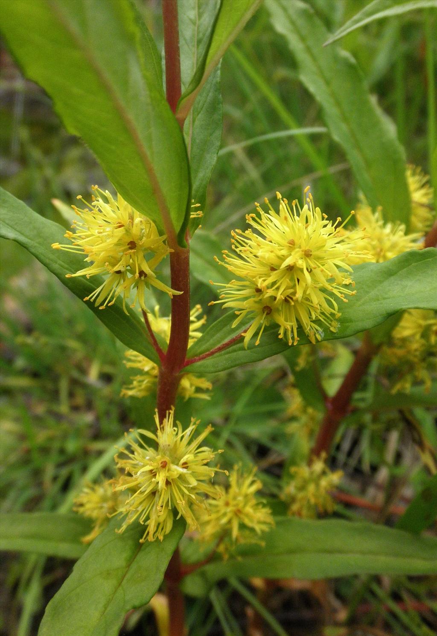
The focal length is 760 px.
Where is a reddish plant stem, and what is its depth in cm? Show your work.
Pixel: (343, 397)
Edges: (310, 460), (369, 335)
Apparent size = √((369 − 310)² + (460 − 335)²) = 138 px
True size ≈ 2.7 cm
Depth = focal length × true size ÷ apparent size = 760 × 2.7 ÷ 138 = 14.9 cm
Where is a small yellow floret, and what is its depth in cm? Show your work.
Pixel: (290, 270)
Edges: (244, 345), (337, 219)
Apparent size = √((337 − 244)² + (345 − 219)²) = 157 px
True size ≈ 2.3 cm
Depth = focal length × true size ÷ apparent size = 760 × 2.3 ÷ 157 = 11.1 cm
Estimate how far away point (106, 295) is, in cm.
11.5
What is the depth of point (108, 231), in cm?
11.2
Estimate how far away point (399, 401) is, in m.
0.141
